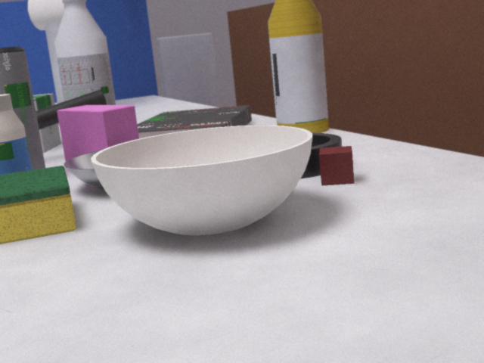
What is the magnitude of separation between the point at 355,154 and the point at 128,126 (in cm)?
23.5

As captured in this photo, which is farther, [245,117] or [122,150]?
[245,117]

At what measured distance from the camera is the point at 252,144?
489 mm

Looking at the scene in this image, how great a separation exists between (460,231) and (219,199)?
0.464 feet

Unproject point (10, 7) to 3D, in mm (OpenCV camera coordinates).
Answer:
(-513, -385, 1405)

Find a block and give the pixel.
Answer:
[336, 165]

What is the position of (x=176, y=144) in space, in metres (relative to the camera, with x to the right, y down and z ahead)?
(-0.051, -0.029, 0.495)

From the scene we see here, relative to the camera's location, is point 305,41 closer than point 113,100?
Yes

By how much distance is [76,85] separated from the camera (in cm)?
79.7

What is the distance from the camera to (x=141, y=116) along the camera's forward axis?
1133mm

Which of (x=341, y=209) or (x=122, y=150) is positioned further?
(x=122, y=150)

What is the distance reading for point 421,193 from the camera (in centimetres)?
45.4

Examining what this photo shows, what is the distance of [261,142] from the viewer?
1.592 ft

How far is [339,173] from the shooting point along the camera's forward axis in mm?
501

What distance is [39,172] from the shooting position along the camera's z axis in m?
0.502

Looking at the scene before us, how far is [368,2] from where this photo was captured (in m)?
1.044

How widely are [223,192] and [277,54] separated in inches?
16.10

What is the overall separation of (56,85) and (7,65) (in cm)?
54.8
